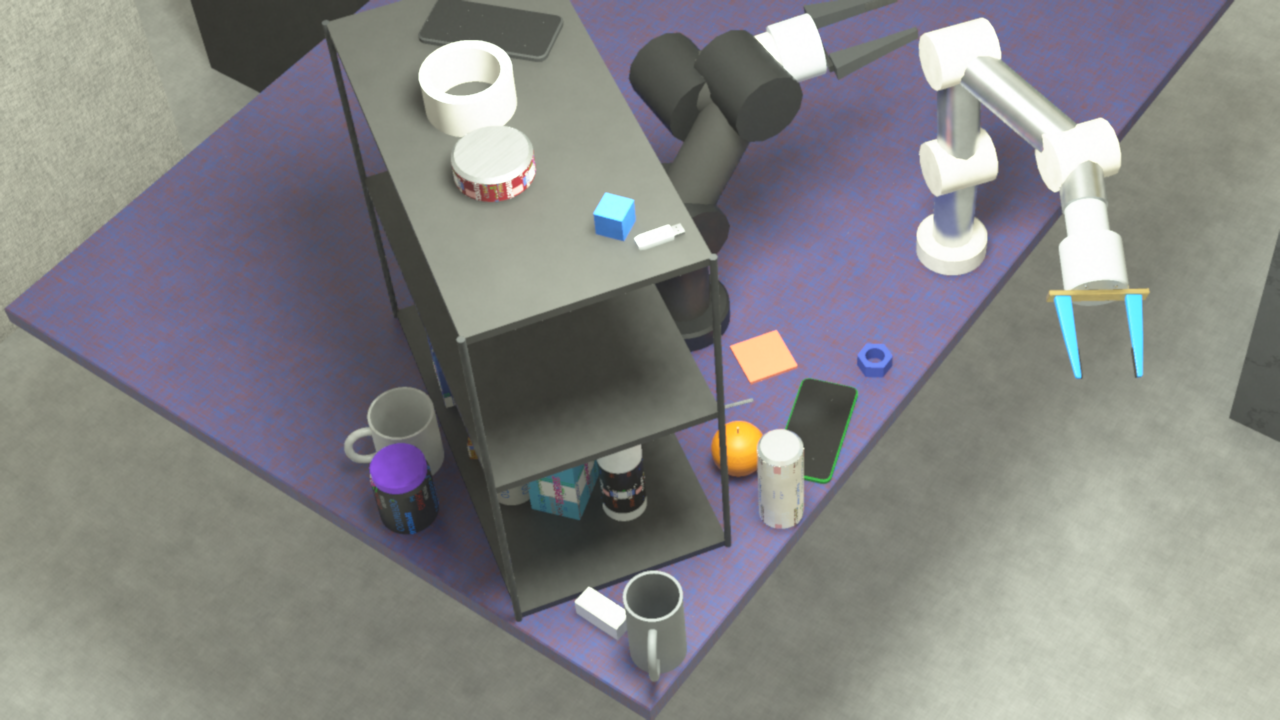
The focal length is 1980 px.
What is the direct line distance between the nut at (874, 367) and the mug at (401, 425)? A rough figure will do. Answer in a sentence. Taking depth into account, the nut at (874, 367) and the mug at (401, 425) are 0.6 m apart.
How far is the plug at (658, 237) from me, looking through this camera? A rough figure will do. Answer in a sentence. The plug at (658, 237) sits 2.0 m from the camera.
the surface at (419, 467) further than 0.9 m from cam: Yes
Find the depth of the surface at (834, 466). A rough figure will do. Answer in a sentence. The surface at (834, 466) is at a depth of 2.4 m.
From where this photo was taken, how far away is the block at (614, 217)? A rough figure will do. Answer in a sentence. By my estimate, the block at (614, 217) is 2.0 m from the camera.
